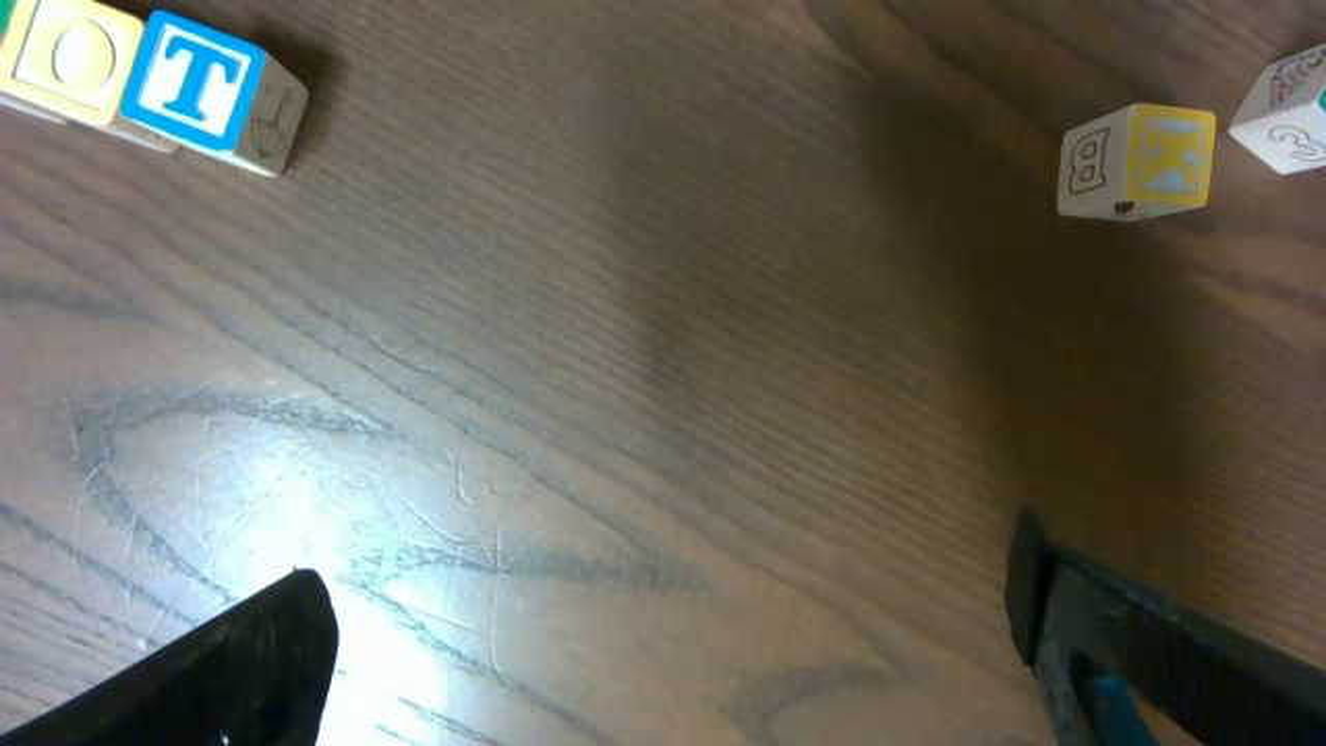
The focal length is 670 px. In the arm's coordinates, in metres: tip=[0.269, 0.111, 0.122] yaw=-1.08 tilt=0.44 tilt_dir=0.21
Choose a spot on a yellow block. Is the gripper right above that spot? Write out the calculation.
Yellow block: pixel (1171, 144)
Spot straight below the gripper: (606, 470)
Error right in the image ≈ 0.177 m
Error up in the image ≈ 0.106 m
Image right, in the arm's axes = (cos(yaw), sin(yaw)) = (cos(-1.08), sin(-1.08)) = (0.471, -0.882)
Image up, in the arm's axes = (-sin(yaw), cos(yaw)) = (0.882, 0.471)
Move = error right × image right + error up × image up = 0.177 × (0.471, -0.882) + 0.106 × (0.882, 0.471) = (0.177, -0.106) m
New position = tip + move = (0.269, 0.111) + (0.177, -0.106) = (0.446, 0.005) m
Length of the move = √(0.177² + (-0.106)²) = 0.206 m
Lined up (within 0.02 m)? 0.206 ≥ 0.02, so no
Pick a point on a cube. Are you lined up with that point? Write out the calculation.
Cube: pixel (1277, 127)
Spot straight below the gripper: (606, 470)
Error right in the image ≈ 0.229 m
Error up in the image ≈ 0.118 m
Image right, in the arm's axes = (cos(yaw), sin(yaw)) = (cos(-1.08), sin(-1.08)) = (0.471, -0.882)
Image up, in the arm's axes = (-sin(yaw), cos(yaw)) = (0.882, 0.471)
Move = error right × image right + error up × image up = 0.229 × (0.471, -0.882) + 0.118 × (0.882, 0.471) = (0.212, -0.146) m
New position = tip + move = (0.269, 0.111) + (0.212, -0.146) = (0.481, -0.035) m
Length of the move = √(0.212² + (-0.146)²) = 0.257 m
Lined up (within 0.02 m)? 0.257 ≥ 0.02, so no
